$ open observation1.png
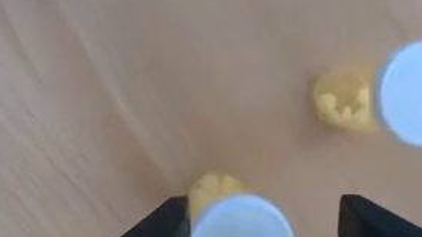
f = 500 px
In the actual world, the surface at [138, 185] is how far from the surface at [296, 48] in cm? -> 7.5 cm
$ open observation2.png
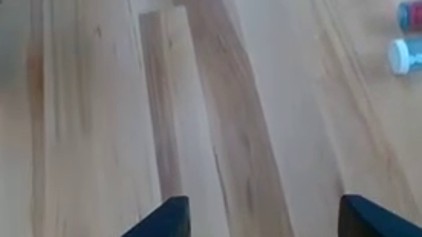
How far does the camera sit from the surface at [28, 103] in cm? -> 42.2 cm
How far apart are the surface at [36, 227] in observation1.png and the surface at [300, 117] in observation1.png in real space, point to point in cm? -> 10.1 cm
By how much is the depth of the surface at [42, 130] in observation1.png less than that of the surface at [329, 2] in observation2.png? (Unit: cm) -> 26.6 cm
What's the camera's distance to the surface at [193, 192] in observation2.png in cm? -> 36.6 cm
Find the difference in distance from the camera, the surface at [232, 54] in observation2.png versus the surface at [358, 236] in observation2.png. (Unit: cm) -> 33.1 cm
